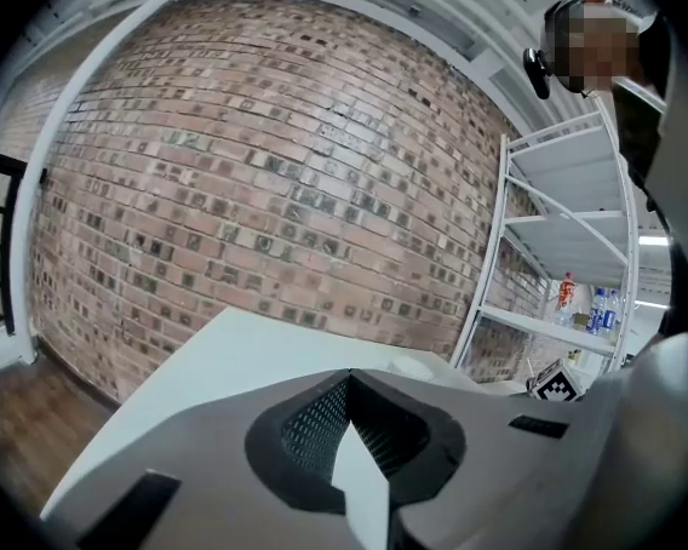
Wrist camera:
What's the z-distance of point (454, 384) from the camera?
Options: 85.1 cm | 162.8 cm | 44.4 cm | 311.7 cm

44.4 cm

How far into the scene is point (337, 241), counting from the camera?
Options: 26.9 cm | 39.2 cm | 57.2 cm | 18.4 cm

57.2 cm

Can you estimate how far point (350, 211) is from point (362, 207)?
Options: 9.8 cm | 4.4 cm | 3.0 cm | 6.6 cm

4.4 cm

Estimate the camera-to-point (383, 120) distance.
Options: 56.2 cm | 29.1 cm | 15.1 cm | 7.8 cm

56.2 cm

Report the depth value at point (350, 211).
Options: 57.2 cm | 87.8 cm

57.2 cm

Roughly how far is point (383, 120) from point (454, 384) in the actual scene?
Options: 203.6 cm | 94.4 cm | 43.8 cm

94.4 cm

